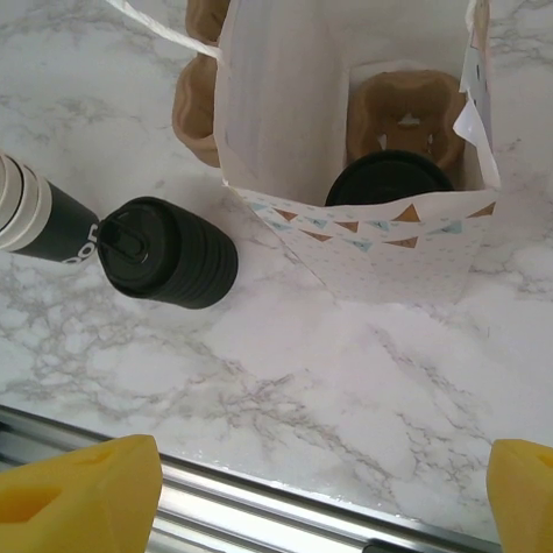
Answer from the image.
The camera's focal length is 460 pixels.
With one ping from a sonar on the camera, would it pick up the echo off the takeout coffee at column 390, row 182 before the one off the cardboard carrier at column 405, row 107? yes
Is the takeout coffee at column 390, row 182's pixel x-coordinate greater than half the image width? yes
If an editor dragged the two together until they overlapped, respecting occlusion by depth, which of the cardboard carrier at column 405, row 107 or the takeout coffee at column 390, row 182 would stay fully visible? the takeout coffee
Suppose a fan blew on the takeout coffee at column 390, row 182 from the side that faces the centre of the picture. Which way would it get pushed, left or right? right
